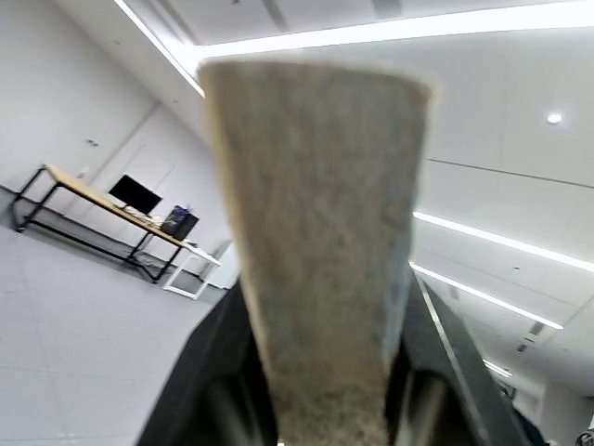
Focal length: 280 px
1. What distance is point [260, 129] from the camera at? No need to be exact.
Around 5 cm
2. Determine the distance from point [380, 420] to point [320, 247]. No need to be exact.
Around 4 cm
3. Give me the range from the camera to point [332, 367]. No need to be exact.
Around 6 cm
